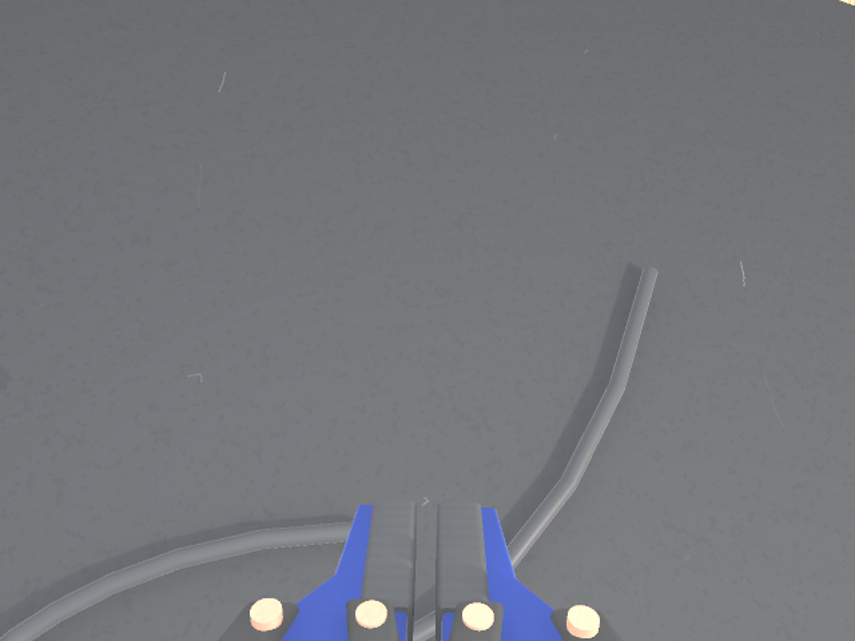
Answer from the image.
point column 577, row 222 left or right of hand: Right.
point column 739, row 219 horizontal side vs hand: Right.
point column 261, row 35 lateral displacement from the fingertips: Left 78 millimeters.
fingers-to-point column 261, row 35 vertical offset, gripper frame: Up 82 millimeters.
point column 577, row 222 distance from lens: 282 millimeters.
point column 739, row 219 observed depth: 295 millimeters.
